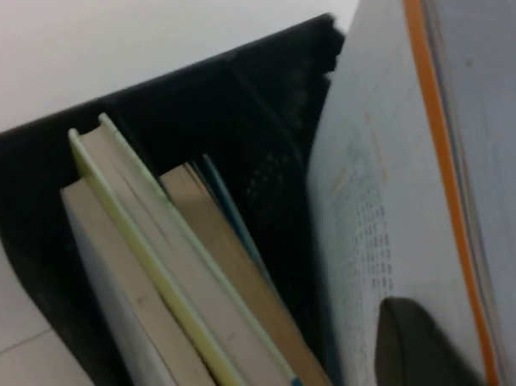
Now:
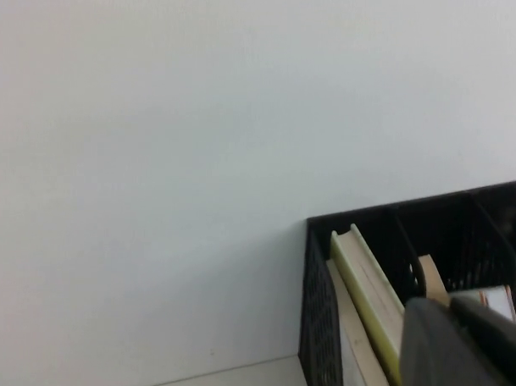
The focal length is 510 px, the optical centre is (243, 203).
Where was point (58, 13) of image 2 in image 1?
out of view
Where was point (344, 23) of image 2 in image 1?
out of view
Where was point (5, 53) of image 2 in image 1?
out of view
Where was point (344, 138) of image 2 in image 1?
out of view
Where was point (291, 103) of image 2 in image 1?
out of view
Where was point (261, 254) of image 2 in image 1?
out of view
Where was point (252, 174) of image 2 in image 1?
out of view
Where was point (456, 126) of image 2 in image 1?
out of view
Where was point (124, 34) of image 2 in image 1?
out of view
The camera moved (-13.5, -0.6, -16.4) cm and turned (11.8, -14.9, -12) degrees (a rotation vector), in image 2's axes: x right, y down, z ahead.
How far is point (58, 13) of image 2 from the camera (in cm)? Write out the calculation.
Same point in image 1: out of view, so can't triangulate
Depth by eye ≈ 30.9 cm
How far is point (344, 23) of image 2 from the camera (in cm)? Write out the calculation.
Same point in image 1: out of view, so can't triangulate
Depth by eye ≈ 35.2 cm
